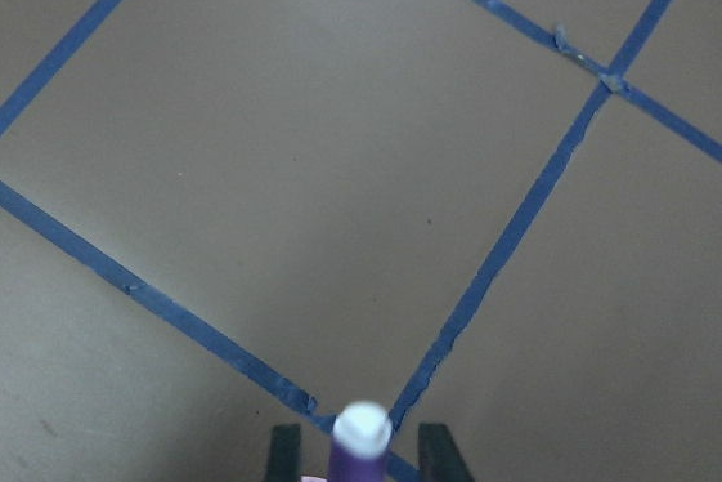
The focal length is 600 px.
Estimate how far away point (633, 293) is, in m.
0.308
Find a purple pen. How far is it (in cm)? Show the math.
Pixel: (359, 436)
Opposite edges: (328, 475), (382, 481)
Size in pixels = sqrt((382 - 328)**2 + (481 - 475)**2) = 54 px
Actual size ~ 1.6 cm
Distance = focal length * actual size / size in pixels = 600 * 1.6 / 54 = 17.8 cm
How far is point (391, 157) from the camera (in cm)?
31.2
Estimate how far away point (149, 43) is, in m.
0.314
